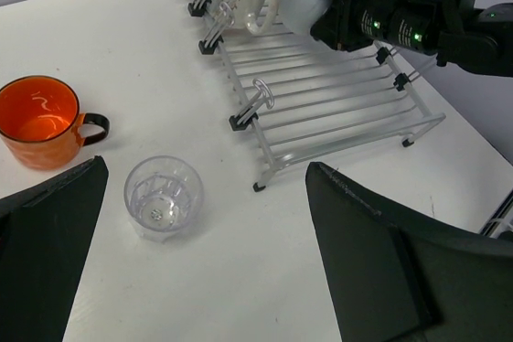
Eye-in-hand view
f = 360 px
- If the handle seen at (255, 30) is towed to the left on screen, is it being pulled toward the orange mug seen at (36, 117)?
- yes
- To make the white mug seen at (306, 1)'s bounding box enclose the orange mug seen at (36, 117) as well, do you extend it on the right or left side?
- left
